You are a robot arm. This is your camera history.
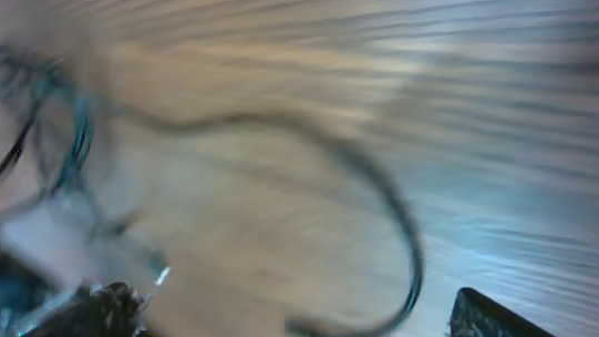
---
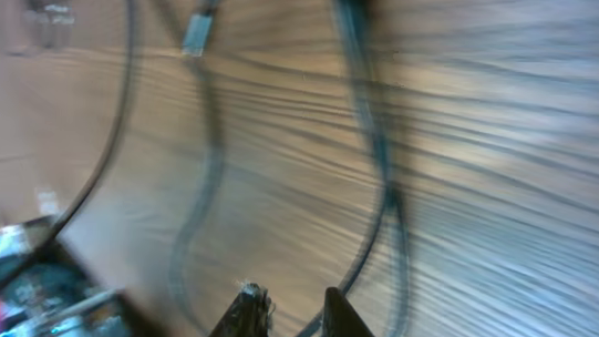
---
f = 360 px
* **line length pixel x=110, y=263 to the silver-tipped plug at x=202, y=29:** 0.465 m.
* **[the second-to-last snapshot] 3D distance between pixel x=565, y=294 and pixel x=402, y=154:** 0.087 m.
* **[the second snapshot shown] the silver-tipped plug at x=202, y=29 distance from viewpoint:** 0.224 m.
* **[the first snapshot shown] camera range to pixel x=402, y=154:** 0.163 m.
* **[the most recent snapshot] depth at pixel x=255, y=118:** 0.211 m.
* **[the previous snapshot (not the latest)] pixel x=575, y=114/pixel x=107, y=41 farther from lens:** Pixel x=107, y=41.
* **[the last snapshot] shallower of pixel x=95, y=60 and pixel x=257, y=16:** Pixel x=257, y=16.
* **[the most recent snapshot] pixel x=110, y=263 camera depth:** 0.552 m.
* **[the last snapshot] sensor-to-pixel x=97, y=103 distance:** 0.399 m.
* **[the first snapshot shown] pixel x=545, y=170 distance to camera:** 0.132 m.
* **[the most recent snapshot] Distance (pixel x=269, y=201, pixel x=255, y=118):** 0.052 m.
